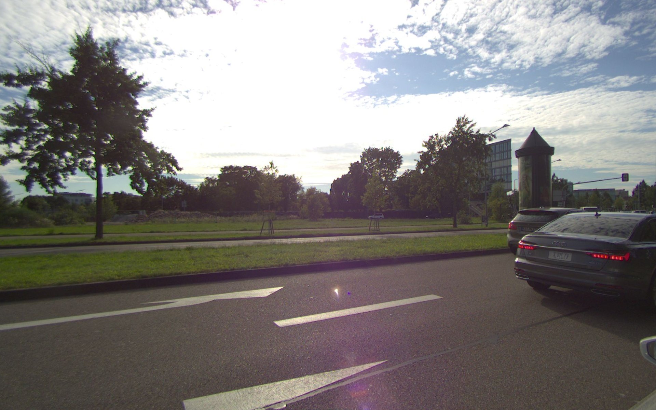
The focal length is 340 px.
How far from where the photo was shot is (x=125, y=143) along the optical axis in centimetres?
1767

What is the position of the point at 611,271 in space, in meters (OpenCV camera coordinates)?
(3.78, 0.82, 4.52)

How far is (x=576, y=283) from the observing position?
4.68m

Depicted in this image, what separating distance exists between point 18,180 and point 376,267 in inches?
779

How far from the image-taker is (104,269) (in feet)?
21.2

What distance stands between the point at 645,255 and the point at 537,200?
43.8ft

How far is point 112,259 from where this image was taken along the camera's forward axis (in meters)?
7.61

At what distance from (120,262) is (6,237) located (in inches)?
696

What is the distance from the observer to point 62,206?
5002 centimetres

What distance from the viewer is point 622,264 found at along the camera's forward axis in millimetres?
4490

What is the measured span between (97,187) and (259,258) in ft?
50.1

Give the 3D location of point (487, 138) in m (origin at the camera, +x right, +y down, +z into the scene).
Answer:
(15.37, -6.50, 32.89)

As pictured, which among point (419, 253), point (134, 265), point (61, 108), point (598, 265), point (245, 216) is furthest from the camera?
point (245, 216)

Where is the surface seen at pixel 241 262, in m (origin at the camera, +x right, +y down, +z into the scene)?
(-1.97, 1.17, 7.42)

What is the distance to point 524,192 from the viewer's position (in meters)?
17.0

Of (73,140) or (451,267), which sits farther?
(73,140)

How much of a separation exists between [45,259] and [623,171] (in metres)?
56.4

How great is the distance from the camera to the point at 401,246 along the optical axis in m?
10.5

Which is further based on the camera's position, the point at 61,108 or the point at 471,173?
the point at 471,173

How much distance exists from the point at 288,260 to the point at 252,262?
864mm

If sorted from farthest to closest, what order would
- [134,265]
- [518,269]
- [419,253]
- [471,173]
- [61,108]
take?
1. [471,173]
2. [61,108]
3. [419,253]
4. [134,265]
5. [518,269]

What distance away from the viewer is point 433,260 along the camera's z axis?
9.54m

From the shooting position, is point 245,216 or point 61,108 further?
point 245,216
